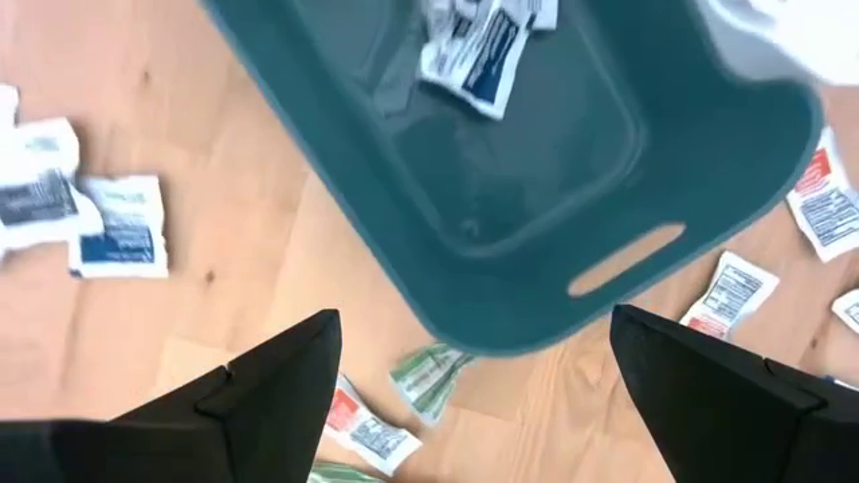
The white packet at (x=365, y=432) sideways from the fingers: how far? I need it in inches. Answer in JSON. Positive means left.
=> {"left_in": 1.8}
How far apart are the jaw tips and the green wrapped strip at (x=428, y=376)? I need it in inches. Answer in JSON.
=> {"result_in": 5.0}
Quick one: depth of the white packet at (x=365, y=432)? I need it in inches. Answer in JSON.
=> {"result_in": 9.0}
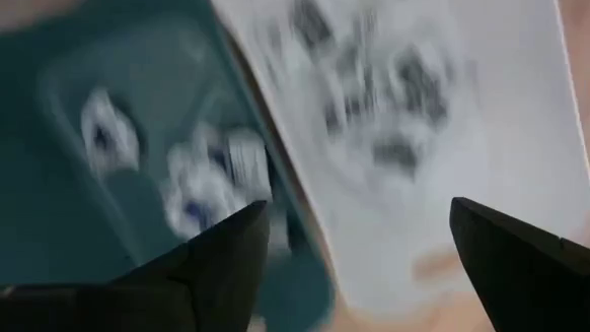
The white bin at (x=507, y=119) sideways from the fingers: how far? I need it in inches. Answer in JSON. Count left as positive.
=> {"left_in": -4.6}
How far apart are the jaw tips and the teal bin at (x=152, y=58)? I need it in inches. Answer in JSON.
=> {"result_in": 6.6}
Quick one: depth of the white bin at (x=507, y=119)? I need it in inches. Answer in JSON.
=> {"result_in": 9.1}
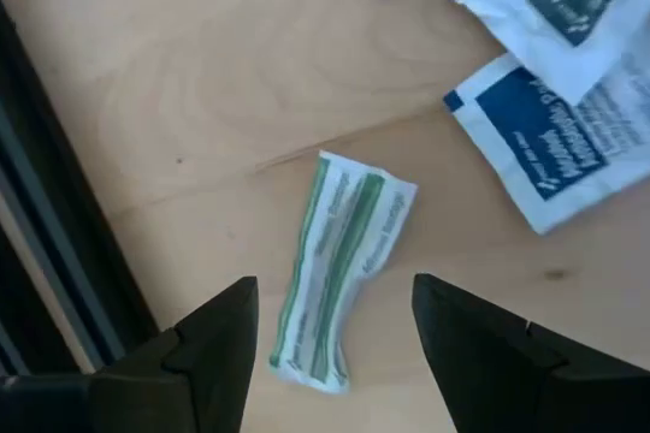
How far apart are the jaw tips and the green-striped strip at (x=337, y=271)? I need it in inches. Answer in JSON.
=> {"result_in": 1.0}
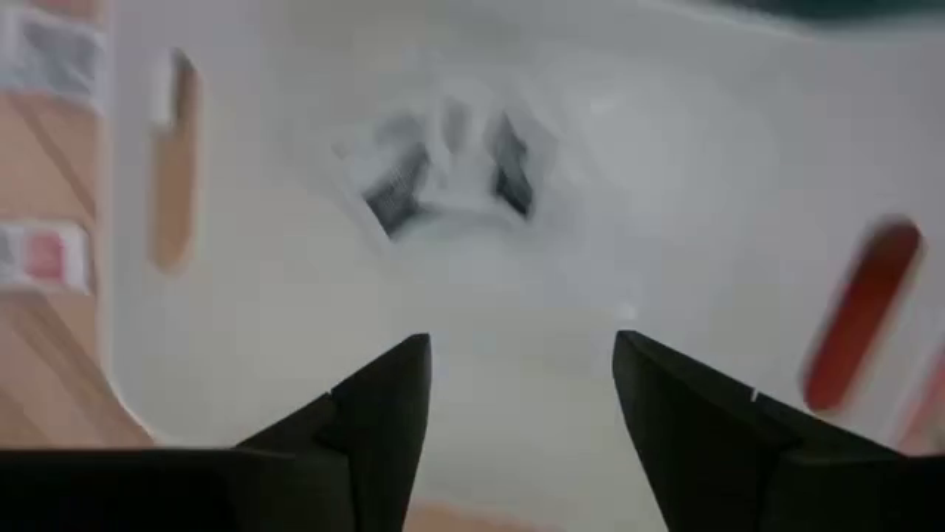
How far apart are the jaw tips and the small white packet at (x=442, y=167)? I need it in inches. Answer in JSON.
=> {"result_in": 3.3}
